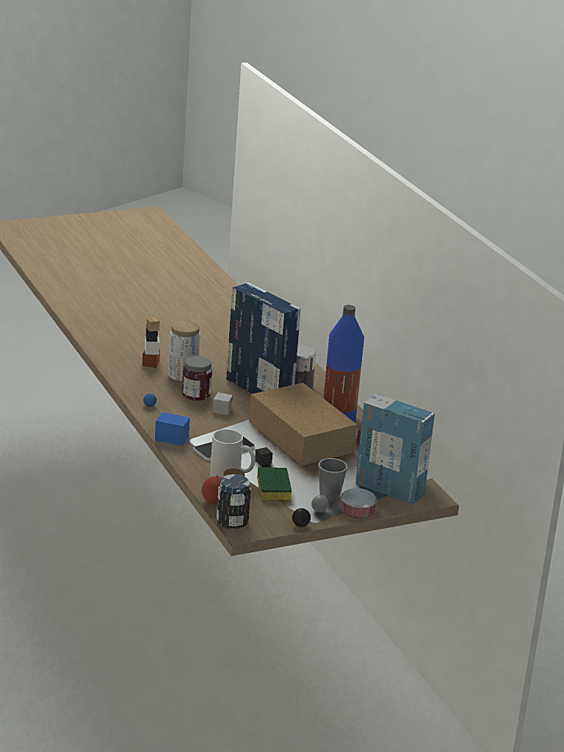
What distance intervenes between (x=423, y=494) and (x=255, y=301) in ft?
2.261

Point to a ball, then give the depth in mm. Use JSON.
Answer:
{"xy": [150, 399], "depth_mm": 4447}

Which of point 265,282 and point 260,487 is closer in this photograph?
point 260,487

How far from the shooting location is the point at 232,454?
4.118 meters

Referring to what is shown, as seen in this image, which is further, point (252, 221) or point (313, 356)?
point (252, 221)

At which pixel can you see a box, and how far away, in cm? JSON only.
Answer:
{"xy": [302, 424], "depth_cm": 427.4}

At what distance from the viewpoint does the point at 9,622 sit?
5.104 metres

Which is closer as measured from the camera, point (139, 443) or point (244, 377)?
point (244, 377)

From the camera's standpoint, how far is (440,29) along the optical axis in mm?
7087

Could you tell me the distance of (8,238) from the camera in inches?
212.28

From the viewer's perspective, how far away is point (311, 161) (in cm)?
525.2

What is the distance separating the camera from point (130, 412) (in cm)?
443.7

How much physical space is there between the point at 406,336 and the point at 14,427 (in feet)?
6.110

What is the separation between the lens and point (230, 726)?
4.746 meters

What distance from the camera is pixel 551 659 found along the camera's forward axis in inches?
202.16

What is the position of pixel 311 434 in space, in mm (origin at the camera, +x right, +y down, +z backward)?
(72, 141, -4230)

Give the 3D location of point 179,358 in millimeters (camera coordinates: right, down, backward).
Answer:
(-266, -47, -4568)

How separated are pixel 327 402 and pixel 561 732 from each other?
3.957 ft

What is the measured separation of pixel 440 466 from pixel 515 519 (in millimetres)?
382
